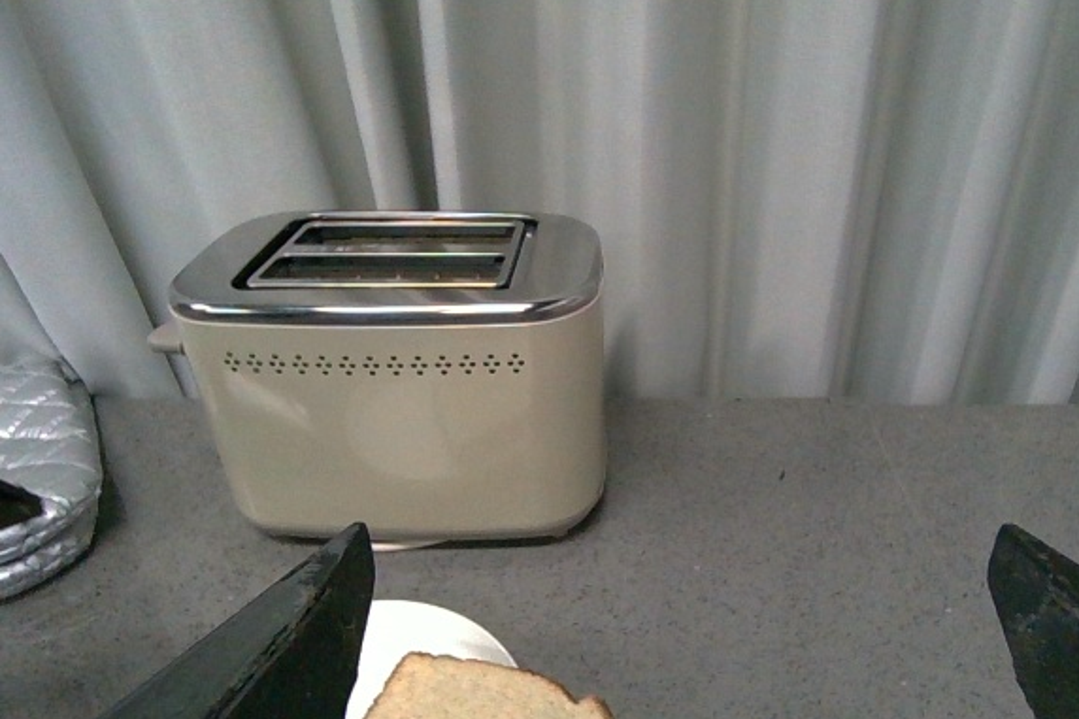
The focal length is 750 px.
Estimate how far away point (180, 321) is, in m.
0.415
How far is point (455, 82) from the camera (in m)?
0.541
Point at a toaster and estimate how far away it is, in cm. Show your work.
Location: (397, 365)
Edge pixels: (197, 378), (602, 378)
Size in the image = 602 − 197 = 405 px
Physical size ≈ 23.6 cm
Depth = focal length × physical size / size in the image = 750 × 23.6 / 405 = 43.7 cm
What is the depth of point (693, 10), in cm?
53.0
